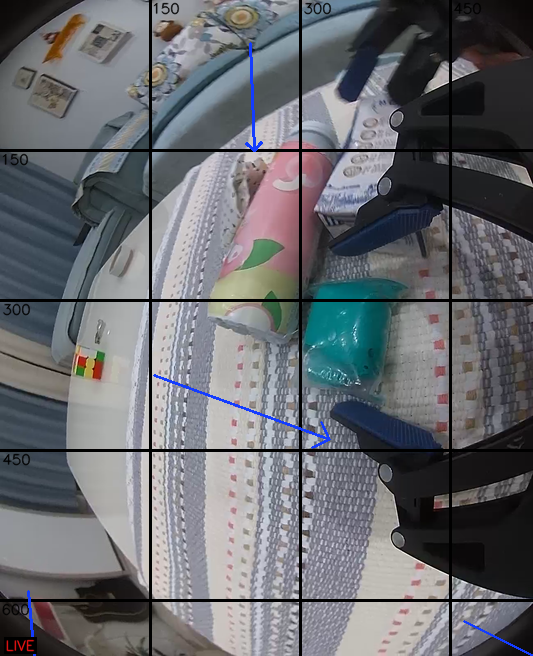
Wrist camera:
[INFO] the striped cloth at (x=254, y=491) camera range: 137 millimeters.
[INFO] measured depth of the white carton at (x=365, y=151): 111 millimeters.
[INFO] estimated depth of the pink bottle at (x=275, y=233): 125 millimeters.
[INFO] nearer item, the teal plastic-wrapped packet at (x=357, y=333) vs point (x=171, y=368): The teal plastic-wrapped packet at (x=357, y=333).
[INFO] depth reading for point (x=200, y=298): 234 millimeters.
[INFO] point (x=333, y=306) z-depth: 115 millimeters.
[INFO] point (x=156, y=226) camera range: 420 millimeters.
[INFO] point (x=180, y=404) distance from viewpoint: 210 millimeters.
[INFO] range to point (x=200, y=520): 156 millimeters.
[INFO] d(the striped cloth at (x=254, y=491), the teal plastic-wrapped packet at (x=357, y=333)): 117 millimeters.
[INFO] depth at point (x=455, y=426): 85 millimeters.
